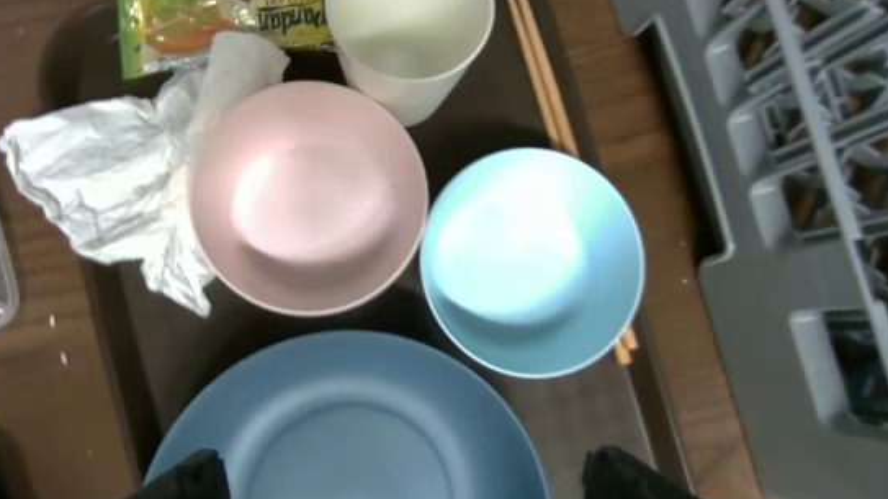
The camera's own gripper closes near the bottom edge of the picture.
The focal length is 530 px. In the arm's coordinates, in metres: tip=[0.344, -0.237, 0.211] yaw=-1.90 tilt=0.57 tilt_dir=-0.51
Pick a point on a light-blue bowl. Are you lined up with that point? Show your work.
Light-blue bowl: pixel (547, 349)
Going straight down, the gripper lands at: (357, 386)
Gap right in the image ~ 0.105 m
Gap up in the image ~ 0.022 m
Image right, in the arm's axes = (cos(yaw), sin(yaw)) = (cos(-1.90), sin(-1.90)) = (-0.323, -0.946)
Image up, in the arm's axes = (-sin(yaw), cos(yaw)) = (0.946, -0.323)
Move = gap right * image right + gap up * image up = 0.105 * (-0.323, -0.946) + 0.022 * (0.946, -0.323) = (-0.013, -0.106) m
Target = tip + move = (0.344, -0.237) + (-0.013, -0.106) = (0.331, -0.343) m
Distance to move = sqrt((-0.013)**2 + (-0.106)**2) = 0.107 m
Lined up (within 0.02 m)? 0.107 >= 0.02, so no
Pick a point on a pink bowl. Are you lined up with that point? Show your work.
Pink bowl: pixel (309, 180)
Going straight down, the gripper lands at: (357, 386)
Gap right in the image ~ -0.029 m
Gap up in the image ~ 0.120 m
Image right, in the arm's axes = (cos(yaw), sin(yaw)) = (cos(-1.90), sin(-1.90)) = (-0.323, -0.946)
Image up, in the arm's axes = (-sin(yaw), cos(yaw)) = (0.946, -0.323)
Move = gap right * image right + gap up * image up = -0.029 * (-0.323, -0.946) + 0.120 * (0.946, -0.323) = (0.123, -0.011) m
Target = tip + move = (0.344, -0.237) + (0.123, -0.011) = (0.467, -0.248) m
Distance to move = sqrt(0.123**2 + (-0.011)**2) = 0.123 m
Lined up (within 0.02 m)? 0.123 >= 0.02, so no
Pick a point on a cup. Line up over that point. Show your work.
Cup: pixel (411, 35)
Going straight down, the gripper lands at: (357, 386)
Gap right in the image ~ 0.022 m
Gap up in the image ~ 0.177 m
Image right, in the arm's axes = (cos(yaw), sin(yaw)) = (cos(-1.90), sin(-1.90)) = (-0.323, -0.946)
Image up, in the arm's axes = (-sin(yaw), cos(yaw)) = (0.946, -0.323)
Move = gap right * image right + gap up * image up = 0.022 * (-0.323, -0.946) + 0.177 * (0.946, -0.323) = (0.160, -0.078) m
Target = tip + move = (0.344, -0.237) + (0.160, -0.078) = (0.504, -0.315) m
Distance to move = sqrt(0.160**2 + (-0.078)**2) = 0.178 m
Lined up to begin with (within 0.02 m)? 0.178 >= 0.02, so no
